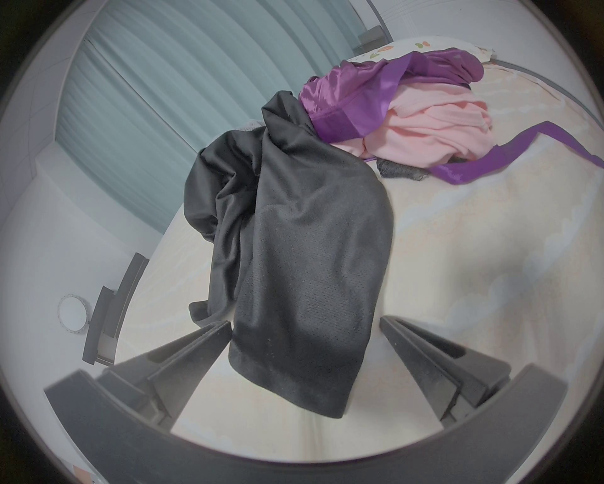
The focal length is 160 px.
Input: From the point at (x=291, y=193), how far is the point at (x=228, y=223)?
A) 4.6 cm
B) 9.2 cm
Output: B) 9.2 cm
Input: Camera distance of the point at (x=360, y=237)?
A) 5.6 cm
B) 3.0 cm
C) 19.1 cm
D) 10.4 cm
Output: D) 10.4 cm
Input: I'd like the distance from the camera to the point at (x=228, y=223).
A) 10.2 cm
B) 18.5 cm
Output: B) 18.5 cm
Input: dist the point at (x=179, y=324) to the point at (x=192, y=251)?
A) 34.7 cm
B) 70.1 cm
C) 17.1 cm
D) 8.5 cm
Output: C) 17.1 cm
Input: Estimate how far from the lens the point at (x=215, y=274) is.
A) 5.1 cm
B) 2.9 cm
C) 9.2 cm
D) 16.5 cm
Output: D) 16.5 cm
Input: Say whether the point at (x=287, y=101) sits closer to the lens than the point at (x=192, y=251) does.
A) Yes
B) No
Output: A) Yes
